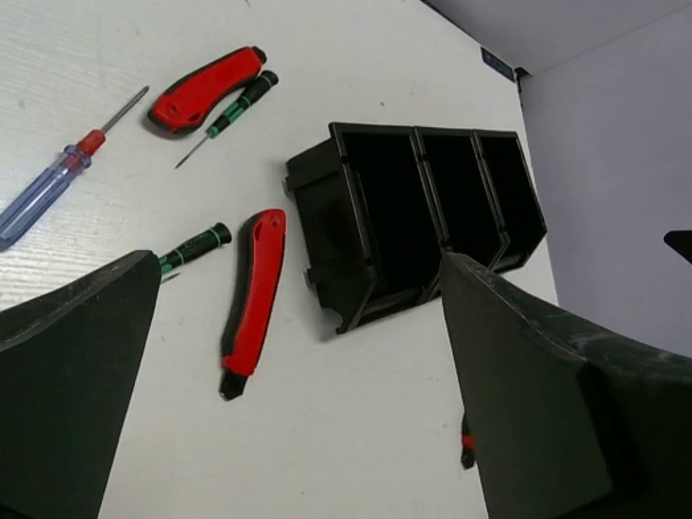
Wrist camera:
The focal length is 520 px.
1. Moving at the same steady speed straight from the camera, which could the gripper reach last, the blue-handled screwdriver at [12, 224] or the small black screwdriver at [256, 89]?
The small black screwdriver.
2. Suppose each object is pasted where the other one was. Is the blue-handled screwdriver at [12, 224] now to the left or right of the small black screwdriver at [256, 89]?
Right.
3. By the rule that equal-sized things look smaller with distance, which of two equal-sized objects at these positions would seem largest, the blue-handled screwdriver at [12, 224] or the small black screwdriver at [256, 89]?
The blue-handled screwdriver.
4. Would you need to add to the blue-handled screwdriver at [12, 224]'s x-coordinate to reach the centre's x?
Yes.
